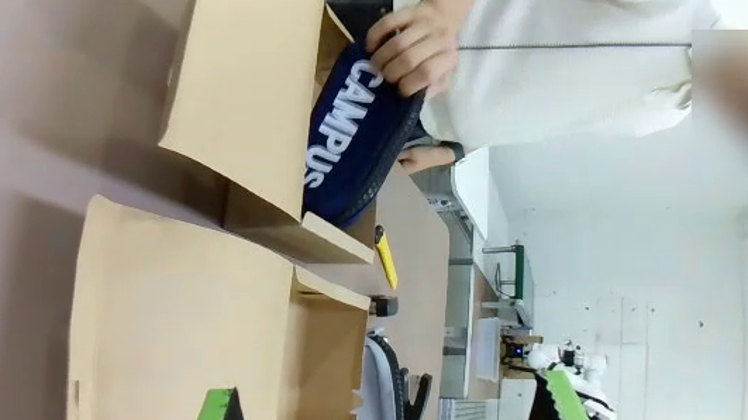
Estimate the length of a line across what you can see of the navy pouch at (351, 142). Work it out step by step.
True size ≈ 14.8 cm
Edges: (316, 213), (383, 79)
Apparent size = √((383 - 316)² + (213 - 79)²) = 150 px
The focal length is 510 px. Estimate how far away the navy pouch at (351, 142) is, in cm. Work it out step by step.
Distance = focal length × true size / apparent size = 510 × 14.8 / 150 = 50.3 cm
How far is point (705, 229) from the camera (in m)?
3.074
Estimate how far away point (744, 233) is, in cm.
294.6
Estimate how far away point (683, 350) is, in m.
2.889
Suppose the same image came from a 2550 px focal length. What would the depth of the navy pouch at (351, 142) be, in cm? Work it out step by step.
Distance = focal length × true size / apparent size = 2550 × 14.8 / 150 = 251.6 cm
